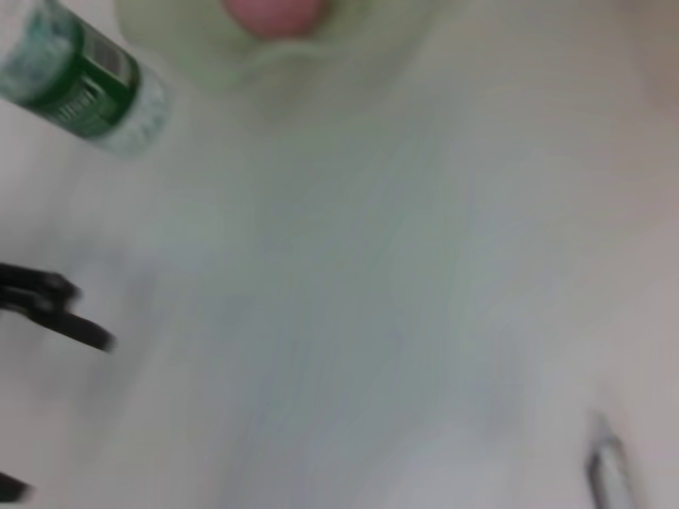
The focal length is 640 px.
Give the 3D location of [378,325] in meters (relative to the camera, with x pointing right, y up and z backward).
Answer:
(0.016, -0.034, -0.316)

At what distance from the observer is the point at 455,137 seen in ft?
1.076

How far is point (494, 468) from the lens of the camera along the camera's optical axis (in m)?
0.278

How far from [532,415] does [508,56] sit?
0.177 m

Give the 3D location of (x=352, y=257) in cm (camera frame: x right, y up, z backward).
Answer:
(0.3, -0.1, -33.2)

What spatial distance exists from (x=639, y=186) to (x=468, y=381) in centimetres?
11.5

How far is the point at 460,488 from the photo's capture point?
28.2 centimetres

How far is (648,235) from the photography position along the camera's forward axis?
0.279m

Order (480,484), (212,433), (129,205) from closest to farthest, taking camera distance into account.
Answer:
(480,484) → (212,433) → (129,205)

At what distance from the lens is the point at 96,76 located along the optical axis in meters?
0.349

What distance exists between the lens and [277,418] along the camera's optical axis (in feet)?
1.066

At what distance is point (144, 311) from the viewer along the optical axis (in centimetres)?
37.6

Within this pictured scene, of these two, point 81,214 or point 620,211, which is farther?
point 81,214

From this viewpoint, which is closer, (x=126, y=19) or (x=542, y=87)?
(x=542, y=87)

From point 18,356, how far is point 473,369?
28.5cm

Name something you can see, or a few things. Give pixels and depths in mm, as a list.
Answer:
- bottle (80, 80): 342 mm

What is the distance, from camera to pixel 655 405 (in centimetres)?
26.1

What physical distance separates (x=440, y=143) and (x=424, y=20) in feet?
0.248
